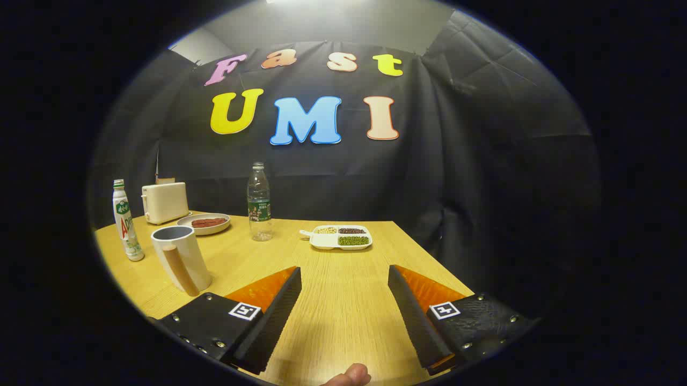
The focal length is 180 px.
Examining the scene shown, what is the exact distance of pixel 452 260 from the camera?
720 millimetres

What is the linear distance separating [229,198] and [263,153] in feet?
1.028

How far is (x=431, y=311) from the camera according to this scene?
6.5cm

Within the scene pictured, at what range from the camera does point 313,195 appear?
2.634ft

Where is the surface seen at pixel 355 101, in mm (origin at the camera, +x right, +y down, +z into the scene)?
(37, -576, 764)

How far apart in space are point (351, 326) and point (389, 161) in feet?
2.537

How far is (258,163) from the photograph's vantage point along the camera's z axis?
17.08 inches

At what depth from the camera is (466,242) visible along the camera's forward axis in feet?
2.223

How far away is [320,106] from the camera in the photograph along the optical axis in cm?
76.0

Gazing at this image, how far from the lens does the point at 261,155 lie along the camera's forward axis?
75.7cm

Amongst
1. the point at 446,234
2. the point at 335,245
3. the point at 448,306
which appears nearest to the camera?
the point at 448,306

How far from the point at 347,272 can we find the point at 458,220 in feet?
2.236

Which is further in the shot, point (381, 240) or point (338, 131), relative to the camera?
point (338, 131)

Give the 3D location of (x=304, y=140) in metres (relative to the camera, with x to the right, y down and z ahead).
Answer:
(-0.207, -0.321, 0.774)

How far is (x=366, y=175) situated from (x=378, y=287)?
0.636 metres

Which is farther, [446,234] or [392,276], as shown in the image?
[446,234]

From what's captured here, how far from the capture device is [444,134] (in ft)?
2.404

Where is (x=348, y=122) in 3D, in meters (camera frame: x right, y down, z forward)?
(0.001, -0.428, 0.776)

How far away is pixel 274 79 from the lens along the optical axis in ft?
2.331

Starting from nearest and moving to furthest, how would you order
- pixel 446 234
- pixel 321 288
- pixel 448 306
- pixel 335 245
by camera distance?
pixel 448 306 < pixel 321 288 < pixel 335 245 < pixel 446 234

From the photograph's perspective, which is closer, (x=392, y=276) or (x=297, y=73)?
(x=392, y=276)

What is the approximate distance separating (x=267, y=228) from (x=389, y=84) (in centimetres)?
98.4
